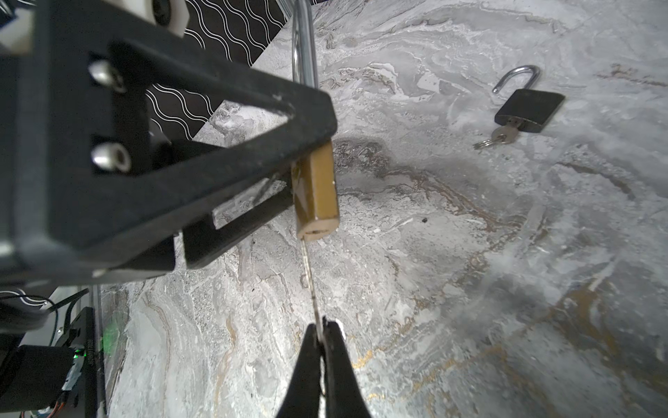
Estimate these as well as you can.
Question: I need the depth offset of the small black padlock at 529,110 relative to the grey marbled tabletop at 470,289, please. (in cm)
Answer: 2.3 centimetres

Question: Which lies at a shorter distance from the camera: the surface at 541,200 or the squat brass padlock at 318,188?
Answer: The squat brass padlock at 318,188

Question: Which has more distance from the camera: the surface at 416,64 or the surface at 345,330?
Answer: The surface at 416,64

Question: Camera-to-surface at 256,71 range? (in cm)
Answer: 7.7 centimetres

